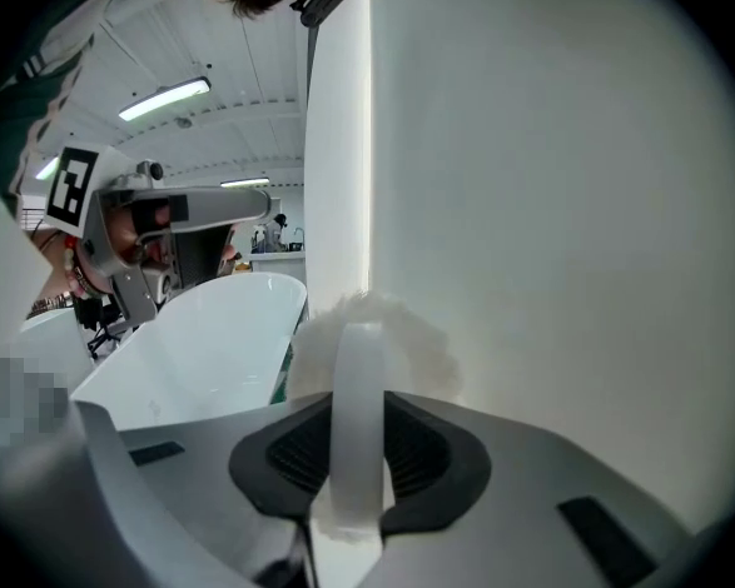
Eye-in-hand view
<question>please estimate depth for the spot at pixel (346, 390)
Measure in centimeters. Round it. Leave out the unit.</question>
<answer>9</answer>
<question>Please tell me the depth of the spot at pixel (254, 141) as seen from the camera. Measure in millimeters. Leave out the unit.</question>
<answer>2437</answer>
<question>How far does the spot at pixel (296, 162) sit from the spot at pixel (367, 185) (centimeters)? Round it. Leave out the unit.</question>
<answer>412</answer>
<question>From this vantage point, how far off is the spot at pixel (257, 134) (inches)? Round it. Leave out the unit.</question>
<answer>88</answer>
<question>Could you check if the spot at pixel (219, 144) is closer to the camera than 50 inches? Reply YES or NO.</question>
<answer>NO</answer>
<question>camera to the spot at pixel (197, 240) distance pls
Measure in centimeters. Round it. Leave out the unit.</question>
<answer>13</answer>
